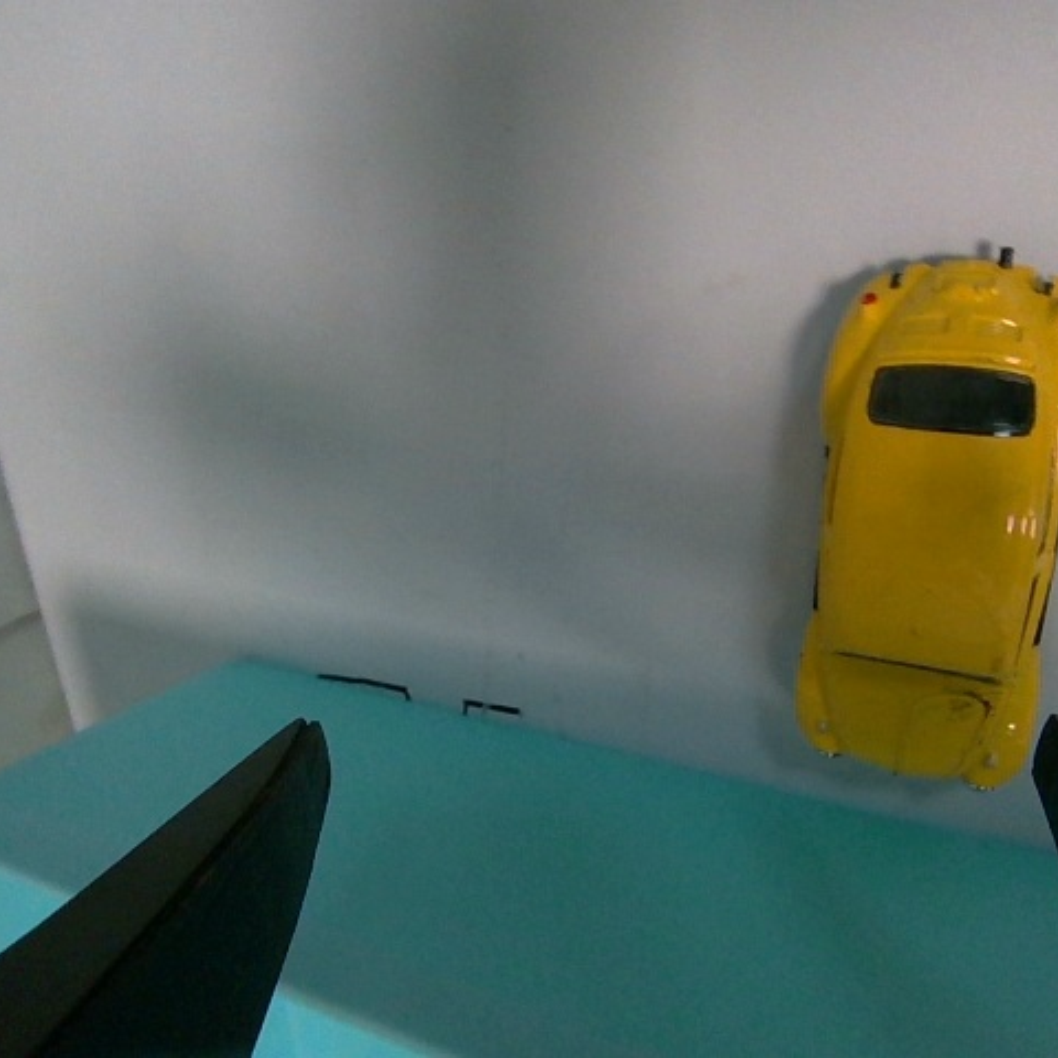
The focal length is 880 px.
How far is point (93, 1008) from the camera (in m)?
0.061
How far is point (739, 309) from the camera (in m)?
0.188
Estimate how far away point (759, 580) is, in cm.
20.8
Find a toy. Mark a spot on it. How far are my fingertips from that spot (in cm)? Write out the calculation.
Where the fingertips would meet: at (664, 727), depth ≈ 10.2 cm
Toy: at (964, 369), depth ≈ 14.3 cm
Forward = object depth − fingertip depth = 14.3 − 10.2 = 4.1 cm
Right of the fingertips ≈ 5.3 cm
Down from the fingertips ≈ -5.0 cm
Distance = √(forward² + right² + down²) = √(4.1² + 5.3² + (-5.0)²) = 8.4 cm
